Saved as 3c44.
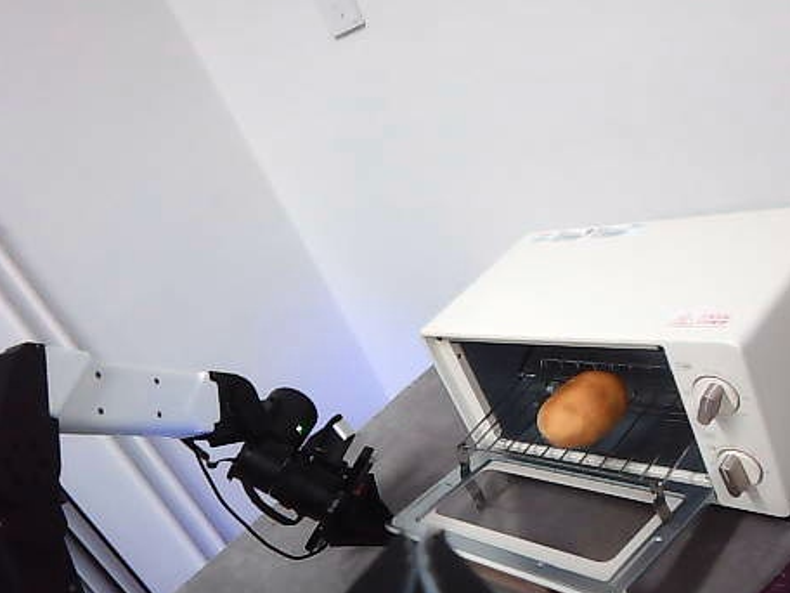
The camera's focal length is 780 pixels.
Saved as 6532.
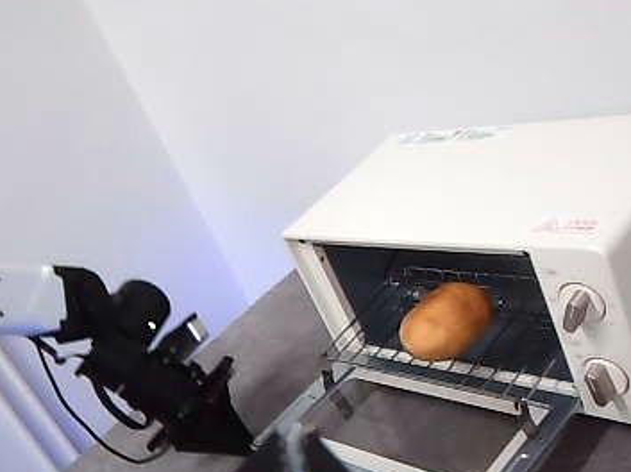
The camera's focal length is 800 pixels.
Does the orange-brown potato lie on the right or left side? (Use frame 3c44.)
Right
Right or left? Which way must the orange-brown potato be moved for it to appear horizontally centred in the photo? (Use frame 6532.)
Left
